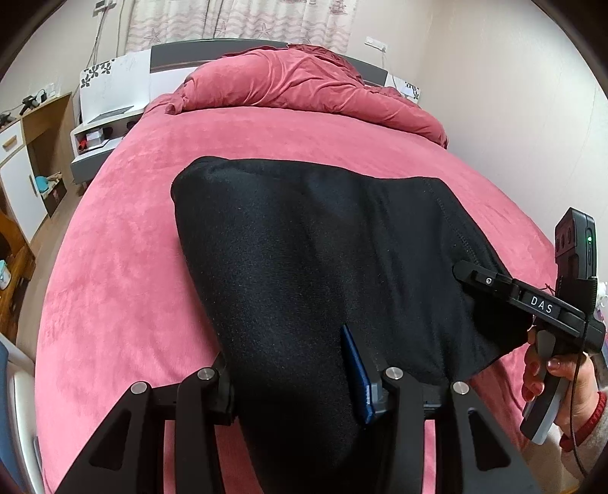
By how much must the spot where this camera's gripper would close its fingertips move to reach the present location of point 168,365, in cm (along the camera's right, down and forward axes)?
(-10.8, 4.7, 2.8)

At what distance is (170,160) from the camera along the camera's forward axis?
389mm

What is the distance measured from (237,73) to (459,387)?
3.578ft

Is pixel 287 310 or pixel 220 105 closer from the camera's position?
pixel 287 310

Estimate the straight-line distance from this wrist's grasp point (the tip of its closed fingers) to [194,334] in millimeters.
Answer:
108

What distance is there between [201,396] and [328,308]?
0.233 feet

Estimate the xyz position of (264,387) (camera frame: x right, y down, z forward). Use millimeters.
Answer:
(-14, 46, 81)

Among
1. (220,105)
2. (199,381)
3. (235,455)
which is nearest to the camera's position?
(199,381)

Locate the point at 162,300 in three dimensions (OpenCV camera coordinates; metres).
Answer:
(-0.132, 0.033, 0.196)

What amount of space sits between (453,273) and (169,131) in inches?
29.00

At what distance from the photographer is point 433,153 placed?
2.912 ft

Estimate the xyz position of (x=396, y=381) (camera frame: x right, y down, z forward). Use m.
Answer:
(0.033, 0.040, 0.069)

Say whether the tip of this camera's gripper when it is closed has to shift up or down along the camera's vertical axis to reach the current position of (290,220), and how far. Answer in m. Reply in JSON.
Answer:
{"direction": "up", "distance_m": 0.062}

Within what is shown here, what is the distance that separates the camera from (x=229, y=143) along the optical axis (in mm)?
475

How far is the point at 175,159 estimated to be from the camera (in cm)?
39.3

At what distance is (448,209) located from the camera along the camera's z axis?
0.666ft

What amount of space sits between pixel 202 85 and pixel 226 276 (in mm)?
967

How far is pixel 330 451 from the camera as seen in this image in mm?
70

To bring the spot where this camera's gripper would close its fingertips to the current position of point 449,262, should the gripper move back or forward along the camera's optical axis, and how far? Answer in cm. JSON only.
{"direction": "forward", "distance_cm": 4.8}

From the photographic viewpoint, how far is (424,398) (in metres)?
0.06

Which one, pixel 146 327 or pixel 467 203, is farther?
pixel 467 203

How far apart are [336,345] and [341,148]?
1.958ft

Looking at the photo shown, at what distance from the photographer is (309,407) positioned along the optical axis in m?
0.08

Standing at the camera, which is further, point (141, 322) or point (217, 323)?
point (141, 322)

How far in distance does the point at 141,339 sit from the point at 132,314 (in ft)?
0.10

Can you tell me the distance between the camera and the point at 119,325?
168 millimetres

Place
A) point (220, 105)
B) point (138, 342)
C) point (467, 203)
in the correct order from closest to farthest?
point (138, 342), point (467, 203), point (220, 105)
